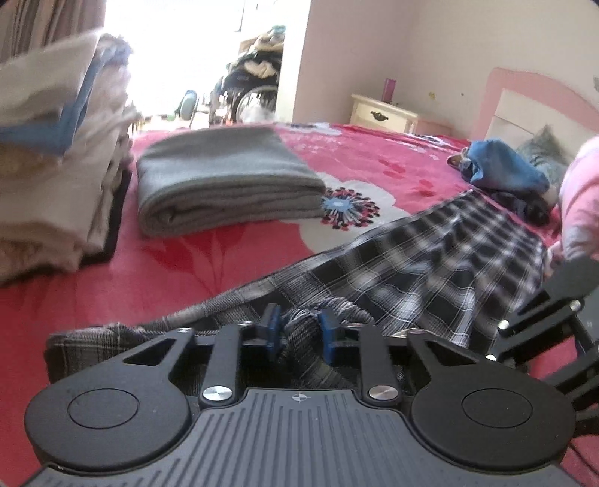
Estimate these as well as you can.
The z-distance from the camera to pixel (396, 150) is 76.6 centimeters.
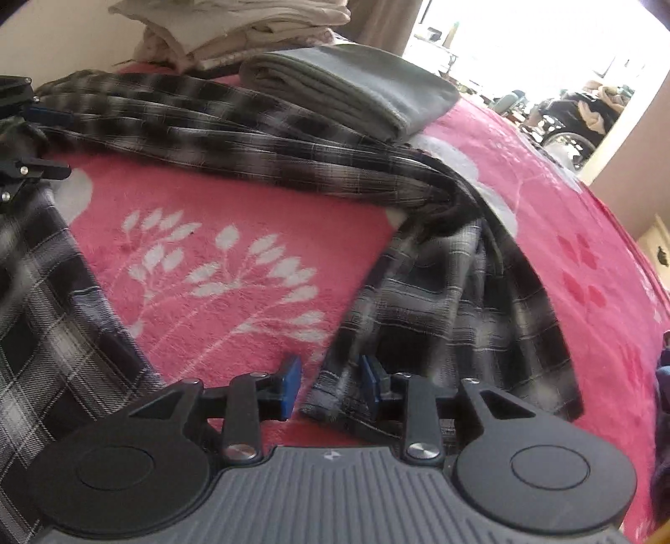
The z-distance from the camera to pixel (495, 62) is 155.8 centimeters.
